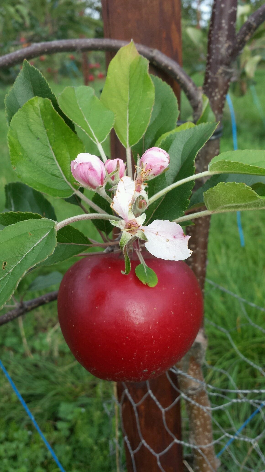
### hey which is further back, the green leaf located at 129,94 or the white apple blossom
Answer in a sentence.
Of the green leaf located at 129,94 and the white apple blossom, the one with the larger depth is the green leaf.

### hey which is further back, the flower cluster located at 132,200 or the point at 116,80
Answer in a sentence.
Of the flower cluster located at 132,200 and the point at 116,80, the one with the larger depth is the point at 116,80.

### How far is the point at 58,165 from me, looking through this camera? Answer in a sentence.
The camera is separated from the point at 58,165 by 312 mm.

### Let me know the depth of the point at 65,104. Answer in a sentence.
From the lens, the point at 65,104 is about 311 mm away.

### Checking: how far is the point at 17,101 from my camera right now? Answer in a sentence.
Seen from the camera, the point at 17,101 lies at a depth of 322 mm.

### Distance between the flower cluster located at 132,200 and the white apple blossom located at 152,233 please
Answer in a sentence.
The Euclidean distance from the flower cluster located at 132,200 to the white apple blossom located at 152,233 measures 19 mm.

